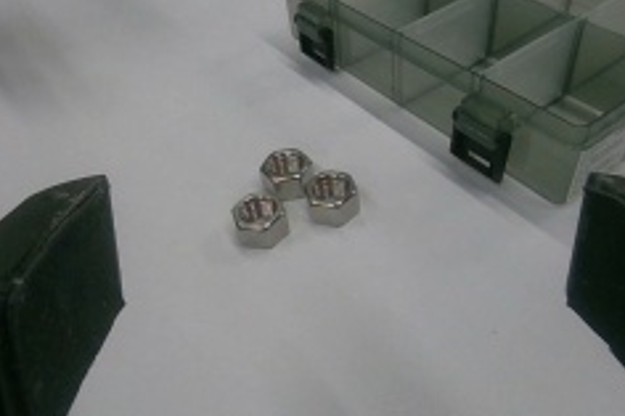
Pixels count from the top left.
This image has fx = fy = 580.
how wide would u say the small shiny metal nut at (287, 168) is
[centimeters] 2.2 centimeters
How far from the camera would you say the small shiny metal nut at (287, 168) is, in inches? 10.3 inches
